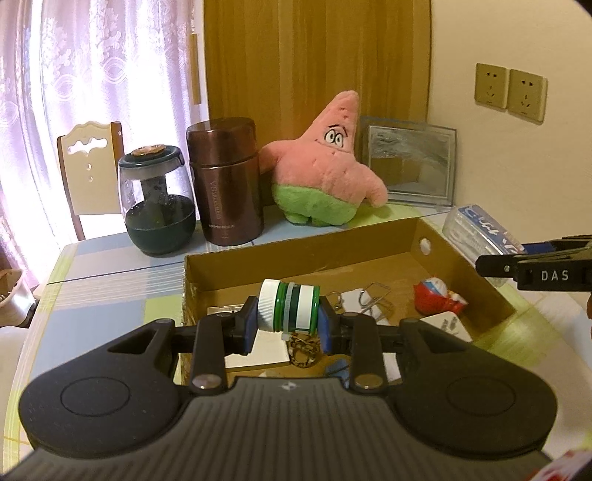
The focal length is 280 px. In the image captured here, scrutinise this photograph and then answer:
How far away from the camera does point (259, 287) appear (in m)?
0.360

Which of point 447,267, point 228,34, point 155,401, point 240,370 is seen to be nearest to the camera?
point 155,401

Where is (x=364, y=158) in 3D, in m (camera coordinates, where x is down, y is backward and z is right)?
(-0.159, -0.540, 0.154)

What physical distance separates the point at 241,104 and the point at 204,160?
138mm

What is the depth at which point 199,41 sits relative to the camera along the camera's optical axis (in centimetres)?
37.5

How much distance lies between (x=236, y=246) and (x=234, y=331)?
0.358 m

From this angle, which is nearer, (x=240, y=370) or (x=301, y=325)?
(x=301, y=325)

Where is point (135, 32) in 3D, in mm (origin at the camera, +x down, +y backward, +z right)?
(-918, -848, -694)

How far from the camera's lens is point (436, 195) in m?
0.536

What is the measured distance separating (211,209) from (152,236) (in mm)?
102

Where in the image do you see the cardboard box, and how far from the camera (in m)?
[296,255], 0.361 m

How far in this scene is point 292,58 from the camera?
0.423m

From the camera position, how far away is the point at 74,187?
35.94 inches

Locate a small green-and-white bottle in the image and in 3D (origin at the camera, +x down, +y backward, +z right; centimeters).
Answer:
(289, 310), at (3.5, -12.7, 0.0)

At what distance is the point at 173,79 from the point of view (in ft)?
3.387

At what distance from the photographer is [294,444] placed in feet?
0.134

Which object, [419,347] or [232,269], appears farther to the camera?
[232,269]

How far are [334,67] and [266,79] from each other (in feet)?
0.448

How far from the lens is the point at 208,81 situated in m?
0.400
